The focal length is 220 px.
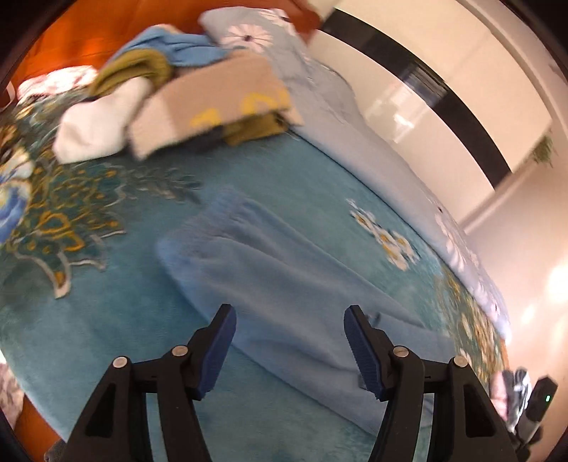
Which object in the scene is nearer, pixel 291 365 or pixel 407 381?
pixel 407 381

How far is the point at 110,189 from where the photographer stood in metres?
0.163

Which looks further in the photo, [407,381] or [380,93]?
[380,93]

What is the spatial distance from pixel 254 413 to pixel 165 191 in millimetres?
229

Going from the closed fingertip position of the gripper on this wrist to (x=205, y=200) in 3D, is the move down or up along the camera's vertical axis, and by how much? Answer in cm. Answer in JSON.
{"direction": "up", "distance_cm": 9.1}

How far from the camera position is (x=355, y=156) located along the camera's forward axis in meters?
0.534

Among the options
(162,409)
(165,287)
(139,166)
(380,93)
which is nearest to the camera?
(162,409)

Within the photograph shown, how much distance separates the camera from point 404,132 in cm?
139.7

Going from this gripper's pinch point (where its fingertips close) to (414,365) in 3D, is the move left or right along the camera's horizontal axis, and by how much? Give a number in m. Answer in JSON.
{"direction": "right", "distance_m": 0.047}

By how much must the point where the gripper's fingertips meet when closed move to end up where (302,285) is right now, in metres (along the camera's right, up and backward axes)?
(0.015, -0.001, -0.087)

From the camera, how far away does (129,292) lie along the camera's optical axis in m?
0.131

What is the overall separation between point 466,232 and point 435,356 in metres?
3.733

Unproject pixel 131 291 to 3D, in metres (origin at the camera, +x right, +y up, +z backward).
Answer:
(-0.119, -0.031, -0.133)

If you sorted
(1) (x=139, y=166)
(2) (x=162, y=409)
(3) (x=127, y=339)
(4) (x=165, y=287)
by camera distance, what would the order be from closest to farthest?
(2) (x=162, y=409), (3) (x=127, y=339), (4) (x=165, y=287), (1) (x=139, y=166)

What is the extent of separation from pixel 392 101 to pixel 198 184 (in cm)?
177.4

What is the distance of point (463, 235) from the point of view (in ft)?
3.867

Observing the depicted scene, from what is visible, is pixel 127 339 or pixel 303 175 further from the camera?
pixel 303 175

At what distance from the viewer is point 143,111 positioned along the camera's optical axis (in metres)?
0.175

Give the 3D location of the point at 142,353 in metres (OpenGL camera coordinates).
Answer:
(-0.100, -0.071, -0.114)

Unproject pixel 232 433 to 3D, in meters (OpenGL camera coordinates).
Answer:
(-0.039, -0.131, -0.111)

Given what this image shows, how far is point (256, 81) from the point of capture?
0.236m

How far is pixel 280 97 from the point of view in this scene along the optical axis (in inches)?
10.38

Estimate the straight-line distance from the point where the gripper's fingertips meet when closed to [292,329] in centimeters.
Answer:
6.5

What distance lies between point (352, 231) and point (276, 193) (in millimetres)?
153

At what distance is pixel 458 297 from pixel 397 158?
0.898 metres

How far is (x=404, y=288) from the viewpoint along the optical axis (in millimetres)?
355

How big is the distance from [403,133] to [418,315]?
1.676 metres
